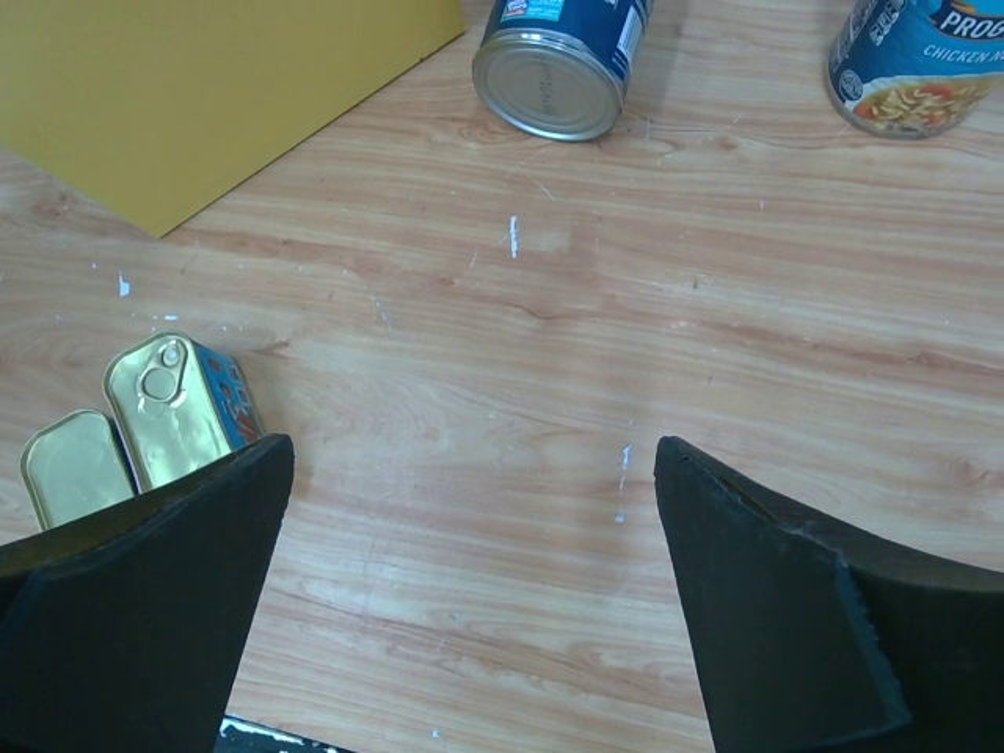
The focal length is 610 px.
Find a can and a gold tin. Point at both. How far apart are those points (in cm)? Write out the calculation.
Can: pixel (556, 58), depth ≈ 29.8 cm
Gold tin: pixel (182, 408), depth ≈ 31.5 cm
Difference across the image ≈ 25.9 cm
Depth difference = 31.5 - 29.8 = 1.7 cm
Straight-line distance = sqrt(difference across the image^2 + depth difference^2) = sqrt(25.9^2 + 1.7^2) = 26.0 cm
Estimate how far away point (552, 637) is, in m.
0.315
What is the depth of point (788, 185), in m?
0.345
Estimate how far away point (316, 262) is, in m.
0.374
